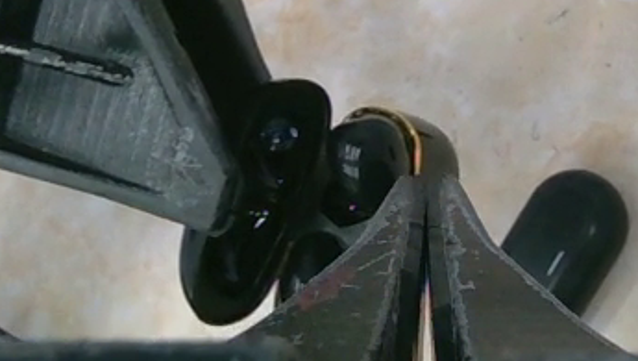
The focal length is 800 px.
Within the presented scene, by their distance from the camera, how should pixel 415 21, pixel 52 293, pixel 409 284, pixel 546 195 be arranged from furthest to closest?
pixel 52 293 > pixel 415 21 > pixel 546 195 > pixel 409 284

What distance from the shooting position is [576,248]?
272 millimetres

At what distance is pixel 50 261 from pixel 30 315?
33 mm

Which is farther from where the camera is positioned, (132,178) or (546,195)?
(546,195)

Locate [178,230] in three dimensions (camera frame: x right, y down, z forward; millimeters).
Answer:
(-73, 25, 453)

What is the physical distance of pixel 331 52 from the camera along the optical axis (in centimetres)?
41.0

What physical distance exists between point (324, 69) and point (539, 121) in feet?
0.428

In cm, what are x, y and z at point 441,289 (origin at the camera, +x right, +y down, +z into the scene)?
(1.5, 1.3, 9.7)

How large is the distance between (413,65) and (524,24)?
0.059 meters

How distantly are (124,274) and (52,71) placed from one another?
1.010 feet

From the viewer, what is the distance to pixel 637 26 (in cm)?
29.9

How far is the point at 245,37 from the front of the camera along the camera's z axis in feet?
0.627

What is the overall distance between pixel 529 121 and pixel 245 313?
0.617ft

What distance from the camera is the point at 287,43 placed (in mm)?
435

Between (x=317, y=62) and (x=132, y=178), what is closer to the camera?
(x=132, y=178)

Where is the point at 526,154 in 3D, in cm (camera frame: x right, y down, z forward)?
(8.5, -1.0, 32.0)

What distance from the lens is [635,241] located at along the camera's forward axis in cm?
28.1

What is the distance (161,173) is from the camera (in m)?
0.163

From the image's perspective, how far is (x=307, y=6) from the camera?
43.2 centimetres

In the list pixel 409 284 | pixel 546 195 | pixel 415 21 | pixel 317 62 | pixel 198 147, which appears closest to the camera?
pixel 409 284

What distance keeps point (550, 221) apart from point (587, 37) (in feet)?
0.276

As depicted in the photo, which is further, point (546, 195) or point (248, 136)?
point (546, 195)

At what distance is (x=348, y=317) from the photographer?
0.281 ft
